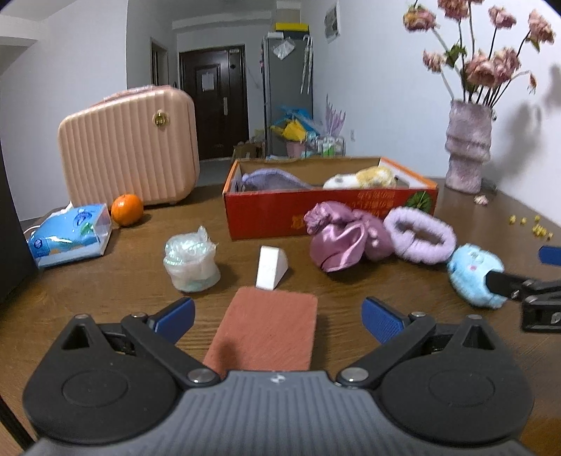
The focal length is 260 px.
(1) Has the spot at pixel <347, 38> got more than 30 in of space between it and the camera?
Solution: yes
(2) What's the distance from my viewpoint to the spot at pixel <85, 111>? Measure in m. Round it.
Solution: roughly 0.37 m
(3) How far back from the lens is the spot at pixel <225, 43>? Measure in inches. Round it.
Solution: roughly 142 in
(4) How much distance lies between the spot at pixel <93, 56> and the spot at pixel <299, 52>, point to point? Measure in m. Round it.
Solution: roughly 2.30 m
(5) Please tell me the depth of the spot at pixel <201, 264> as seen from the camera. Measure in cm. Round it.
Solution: roughly 25 cm
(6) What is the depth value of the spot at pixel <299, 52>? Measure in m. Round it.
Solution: roughly 2.47 m
